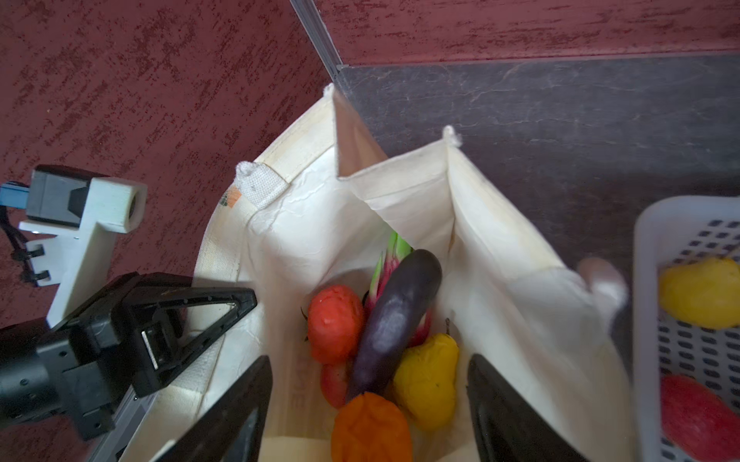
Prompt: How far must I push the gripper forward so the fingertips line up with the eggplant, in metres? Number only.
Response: 0.119

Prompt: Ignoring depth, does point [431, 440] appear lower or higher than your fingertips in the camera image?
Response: lower

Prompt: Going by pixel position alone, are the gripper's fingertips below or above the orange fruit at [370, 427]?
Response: above

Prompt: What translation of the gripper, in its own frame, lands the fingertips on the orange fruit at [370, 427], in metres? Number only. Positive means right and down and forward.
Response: [0.006, 0.151, 0.060]

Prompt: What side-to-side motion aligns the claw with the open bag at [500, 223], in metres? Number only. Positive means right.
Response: 0.071

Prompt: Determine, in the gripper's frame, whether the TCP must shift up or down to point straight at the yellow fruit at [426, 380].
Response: down

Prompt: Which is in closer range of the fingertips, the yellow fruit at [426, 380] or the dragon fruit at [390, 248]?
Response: yellow fruit

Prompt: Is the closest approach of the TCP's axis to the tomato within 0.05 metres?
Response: no

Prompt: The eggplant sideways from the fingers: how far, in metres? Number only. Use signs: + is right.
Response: 0.030

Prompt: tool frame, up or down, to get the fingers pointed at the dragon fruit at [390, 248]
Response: down

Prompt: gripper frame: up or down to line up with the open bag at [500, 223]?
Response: up

